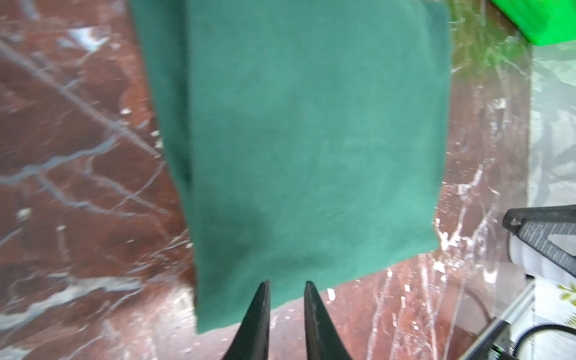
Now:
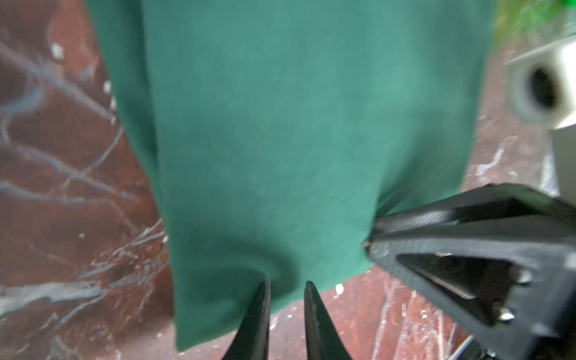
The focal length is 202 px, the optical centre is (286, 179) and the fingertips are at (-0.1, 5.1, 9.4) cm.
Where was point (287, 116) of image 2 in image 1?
[287, 149]
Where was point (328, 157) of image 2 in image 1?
[317, 181]
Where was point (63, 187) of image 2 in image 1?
[121, 205]
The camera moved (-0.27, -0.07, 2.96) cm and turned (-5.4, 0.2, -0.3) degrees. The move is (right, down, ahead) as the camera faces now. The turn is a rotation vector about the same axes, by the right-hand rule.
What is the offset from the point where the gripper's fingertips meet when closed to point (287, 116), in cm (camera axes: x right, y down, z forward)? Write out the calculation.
In image 1: (287, 149)
Lens distortion: small, but non-square pixels can throw off triangulation
Depth by eye ≈ 8.8 cm
Right of the camera ≈ 0.0 cm
Down from the camera ≈ -2.5 cm
Offset = (right, down, depth) - fingertips = (0.0, -2.5, 8.8) - (-0.1, 5.1, 9.4) = (0.1, -7.6, -0.6) cm
Would closing now pinch that exact spot? no
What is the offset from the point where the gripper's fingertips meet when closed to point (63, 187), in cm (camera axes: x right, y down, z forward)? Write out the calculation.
In image 1: (121, 205)
Lens distortion: small
Corrected for the turn = (121, 205) rotated by (5.4, -0.2, 0.3) degrees = (121, 185)
Shift in x = 121 - 63 = 58 px
Pixels from centre = 121 - 286 = -165 px
Depth = (focal length · move right - pixels from centre · move ahead) / shift = (202 · (-0.27) - (-165) · 2.96) / 58 = (-54.54 - (-488.4)) / 58 = 433.86 / 58 = 7.5 cm
Right of the camera = (x - centre x) · depth / focal length = (63 - 286) · 7.5 / 202 = -8.3 cm
Down from the camera = (y - centre y) · depth / focal length = (187 - 179) · 7.5 / 202 = 0.3 cm
Offset = (right, down, depth) - fingertips = (-8.3, 0.3, 7.5) - (-0.1, 5.1, 9.4) = (-8.2, -4.8, -1.9) cm
Would closing now pinch that exact spot? no
